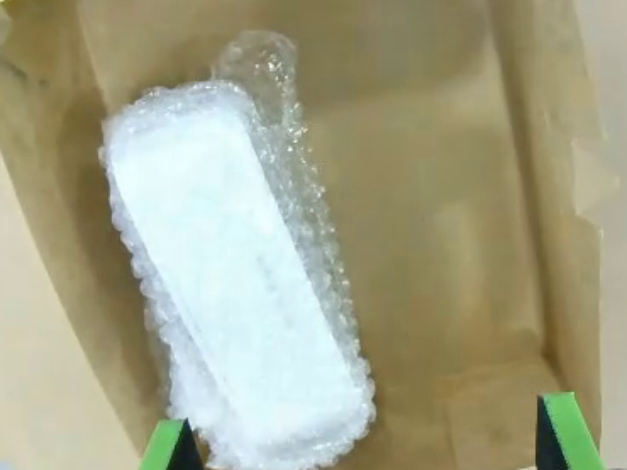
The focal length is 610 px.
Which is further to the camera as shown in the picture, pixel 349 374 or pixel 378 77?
pixel 378 77

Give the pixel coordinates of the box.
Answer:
(532, 158)

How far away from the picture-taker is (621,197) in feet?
0.869

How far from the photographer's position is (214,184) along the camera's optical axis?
200 mm

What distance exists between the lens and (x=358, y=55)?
0.253 metres

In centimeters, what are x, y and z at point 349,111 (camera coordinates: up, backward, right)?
(5.3, -26.3, 1.5)

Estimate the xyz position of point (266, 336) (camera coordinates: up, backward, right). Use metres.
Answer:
(-0.036, -0.216, -0.017)

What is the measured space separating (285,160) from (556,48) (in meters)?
0.109

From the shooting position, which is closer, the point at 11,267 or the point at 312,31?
the point at 11,267

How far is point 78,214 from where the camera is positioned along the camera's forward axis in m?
0.238

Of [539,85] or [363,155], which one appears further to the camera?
[363,155]

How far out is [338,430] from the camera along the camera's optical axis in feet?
0.761

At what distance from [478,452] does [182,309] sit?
134 mm

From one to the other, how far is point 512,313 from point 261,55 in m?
0.169

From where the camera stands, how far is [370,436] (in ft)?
0.895

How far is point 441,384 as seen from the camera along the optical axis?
0.296 meters

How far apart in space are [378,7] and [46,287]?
0.172 m

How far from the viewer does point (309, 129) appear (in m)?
0.267
